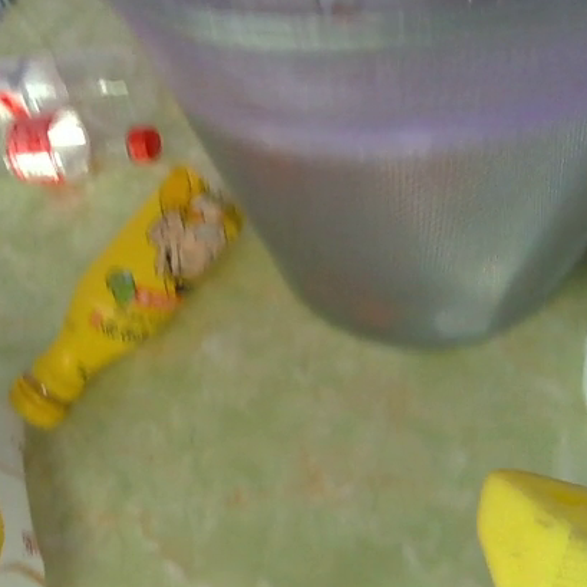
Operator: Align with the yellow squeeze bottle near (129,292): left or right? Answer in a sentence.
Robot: Measured against the claw, the yellow squeeze bottle near (129,292) lies left.
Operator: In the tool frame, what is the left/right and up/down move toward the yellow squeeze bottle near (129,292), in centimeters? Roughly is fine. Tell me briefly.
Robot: The gripper should go 7 centimeters left and 9 centimeters down.
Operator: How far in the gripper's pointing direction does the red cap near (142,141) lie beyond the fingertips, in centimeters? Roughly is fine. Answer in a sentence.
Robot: The approach depth from the fingertips to the red cap near (142,141) is about 40 centimeters.
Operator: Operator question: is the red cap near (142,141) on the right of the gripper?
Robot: no
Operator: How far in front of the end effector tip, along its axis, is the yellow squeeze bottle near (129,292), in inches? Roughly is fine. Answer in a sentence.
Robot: In the pointing direction, the distance still to close between the jaws and the yellow squeeze bottle near (129,292) is 11 inches.
